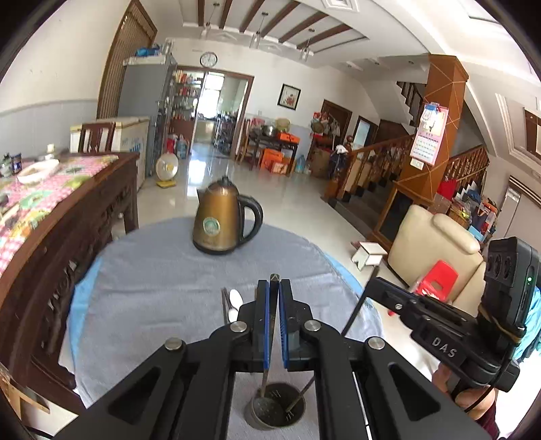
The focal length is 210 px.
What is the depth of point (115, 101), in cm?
172.2
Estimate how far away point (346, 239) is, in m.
2.433
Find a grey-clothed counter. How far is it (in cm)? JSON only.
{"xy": [151, 277], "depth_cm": 48.3}
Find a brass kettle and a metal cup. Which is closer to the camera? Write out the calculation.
Brass kettle: at (219, 220), depth ≈ 59.3 cm
Metal cup: at (274, 411), depth ≈ 23.6 cm
Compare the depths: 23.6 < 59.3
Closer to the camera: metal cup
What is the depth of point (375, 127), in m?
4.966
